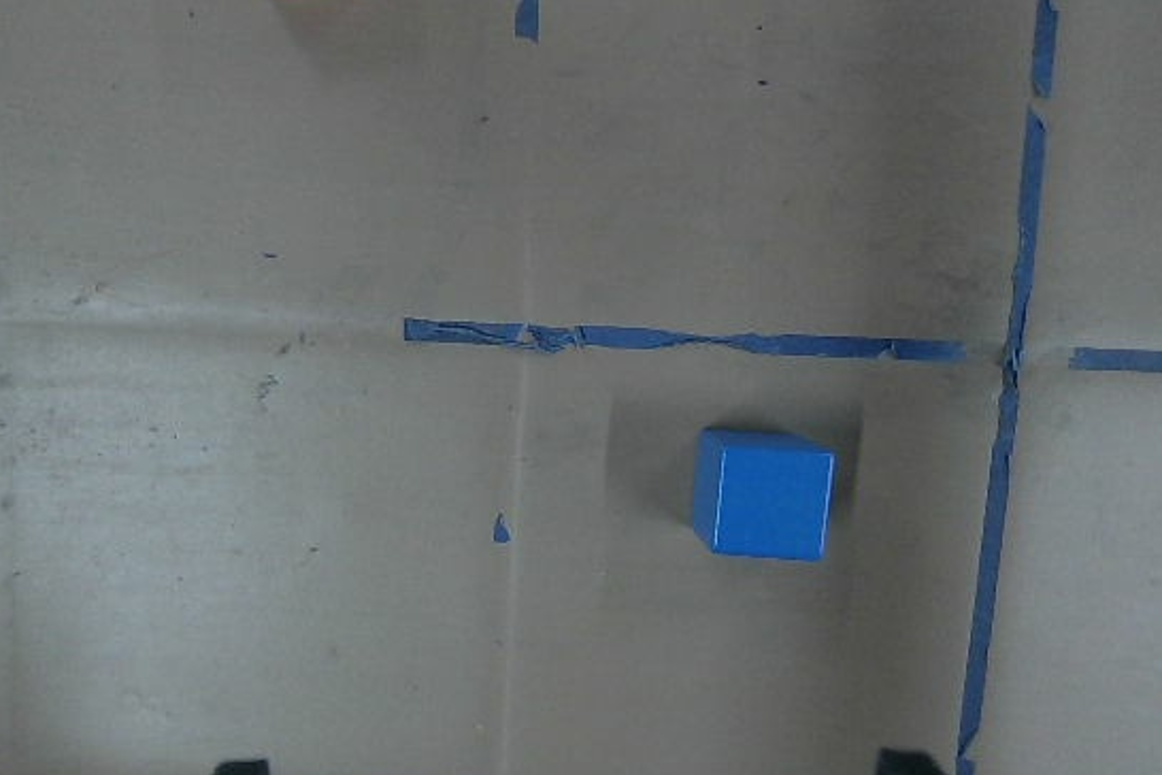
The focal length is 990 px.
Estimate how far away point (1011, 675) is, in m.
0.493
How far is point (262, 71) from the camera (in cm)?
45.5
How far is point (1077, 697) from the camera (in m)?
0.494
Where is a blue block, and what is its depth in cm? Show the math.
Pixel: (760, 490)
Opposite edges: (694, 489), (828, 500)
Apparent size = sqrt((828 - 694)**2 + (500 - 489)**2) = 134 px
True size ~ 6.0 cm
Depth = focal length * true size / apparent size = 990 * 6.0 / 134 = 44.3 cm
